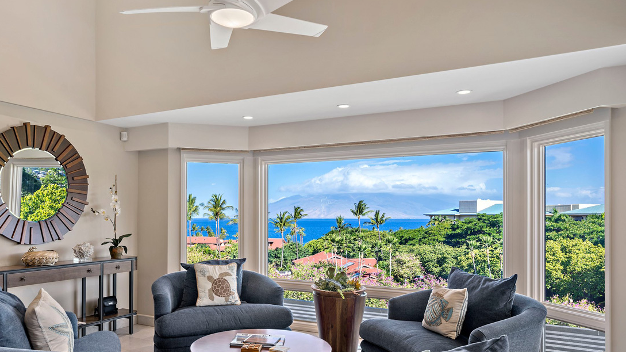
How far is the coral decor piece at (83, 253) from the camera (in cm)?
449.6
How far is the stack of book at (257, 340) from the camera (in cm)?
287.1
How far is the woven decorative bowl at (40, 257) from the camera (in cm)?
399.8
